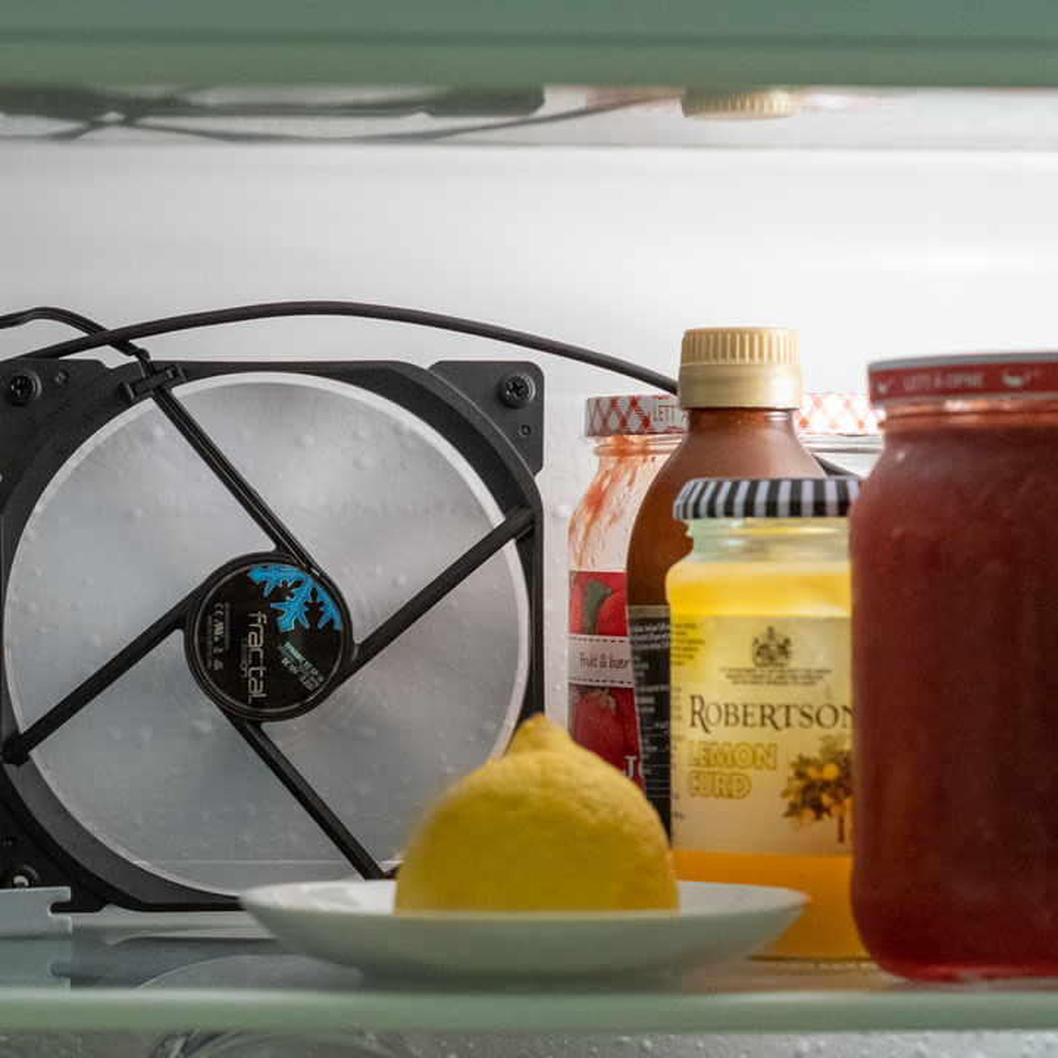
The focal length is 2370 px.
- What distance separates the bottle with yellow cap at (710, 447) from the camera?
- 63.2 cm
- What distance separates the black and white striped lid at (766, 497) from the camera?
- 57.3 cm
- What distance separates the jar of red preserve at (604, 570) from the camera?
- 69.7 cm
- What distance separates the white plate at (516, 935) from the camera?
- 52.4 cm
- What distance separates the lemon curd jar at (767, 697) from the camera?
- 57.6 cm
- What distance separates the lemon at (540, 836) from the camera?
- 54.9 cm
